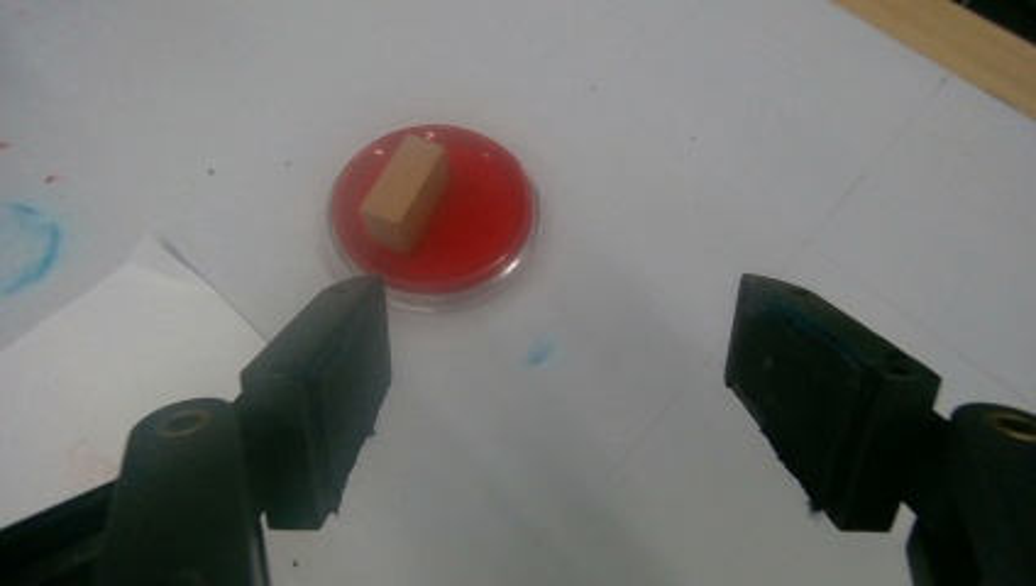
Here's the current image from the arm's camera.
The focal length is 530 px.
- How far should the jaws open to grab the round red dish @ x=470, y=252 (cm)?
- 7.6cm
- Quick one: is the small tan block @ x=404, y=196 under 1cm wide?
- no
